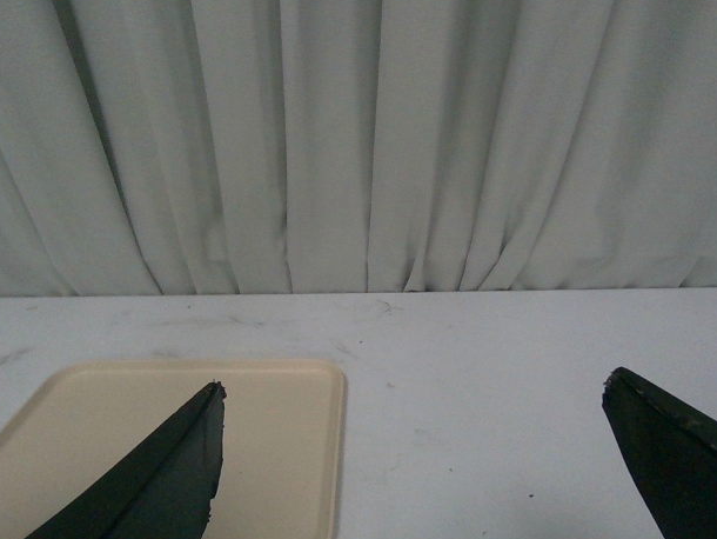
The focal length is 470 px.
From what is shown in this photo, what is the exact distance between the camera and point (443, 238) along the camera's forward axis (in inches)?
22.89

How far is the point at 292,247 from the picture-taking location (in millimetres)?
588

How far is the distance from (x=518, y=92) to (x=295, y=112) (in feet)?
0.737

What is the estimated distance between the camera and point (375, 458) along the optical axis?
403 mm

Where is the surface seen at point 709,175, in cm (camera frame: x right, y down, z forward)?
(39.5, -10.5, 52.5)

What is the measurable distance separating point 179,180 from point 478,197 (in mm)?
343

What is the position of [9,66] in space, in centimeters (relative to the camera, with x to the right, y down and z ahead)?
(-34.2, -19.9, 46.0)

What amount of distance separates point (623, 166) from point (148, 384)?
0.570 meters

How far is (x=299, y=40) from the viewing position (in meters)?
0.441

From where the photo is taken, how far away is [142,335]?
1.863 feet

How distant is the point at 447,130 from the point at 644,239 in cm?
29.3

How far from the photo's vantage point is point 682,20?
1.462 ft

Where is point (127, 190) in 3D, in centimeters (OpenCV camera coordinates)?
(-27.2, -9.3, 54.9)

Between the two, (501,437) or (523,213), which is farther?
(523,213)

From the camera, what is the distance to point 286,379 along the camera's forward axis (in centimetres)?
48.9

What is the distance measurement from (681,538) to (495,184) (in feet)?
1.572

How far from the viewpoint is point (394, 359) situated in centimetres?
51.9

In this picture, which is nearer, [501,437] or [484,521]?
[484,521]

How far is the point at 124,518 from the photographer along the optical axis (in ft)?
0.212

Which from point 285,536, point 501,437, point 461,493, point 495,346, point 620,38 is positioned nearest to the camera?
point 285,536

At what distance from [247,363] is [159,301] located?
208 mm

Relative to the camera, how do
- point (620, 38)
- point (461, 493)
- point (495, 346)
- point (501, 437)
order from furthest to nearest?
point (495, 346) → point (620, 38) → point (501, 437) → point (461, 493)

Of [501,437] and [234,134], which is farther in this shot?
[234,134]
